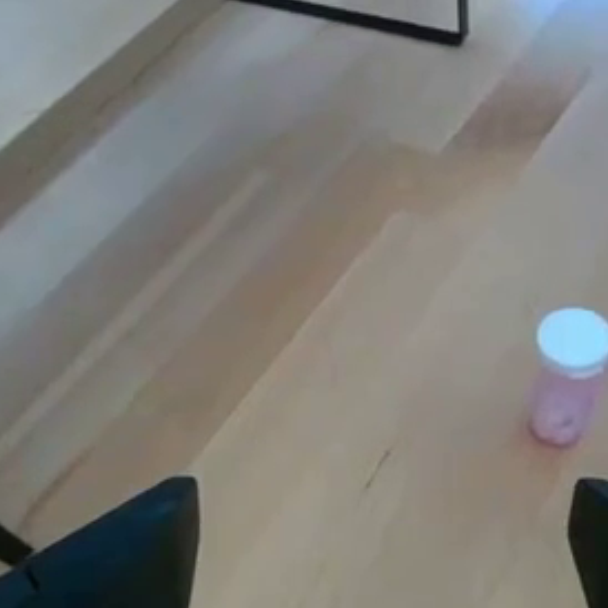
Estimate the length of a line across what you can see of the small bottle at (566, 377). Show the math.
Actual span ≈ 2.2 cm
Edges: (541, 375), (605, 380)
Apparent span = √((605 - 541)² + (380 - 375)²) = 64 px
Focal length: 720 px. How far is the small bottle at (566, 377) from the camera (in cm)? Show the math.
Depth = focal length · actual span / apparent span = 720 · 2.2 / 64 = 24.8 cm
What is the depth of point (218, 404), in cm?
33.9
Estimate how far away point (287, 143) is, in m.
0.438
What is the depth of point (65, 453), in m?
0.338
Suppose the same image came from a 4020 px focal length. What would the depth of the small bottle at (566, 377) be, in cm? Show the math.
Depth = focal length · actual span / apparent span = 4020 · 2.2 / 64 = 138.2 cm
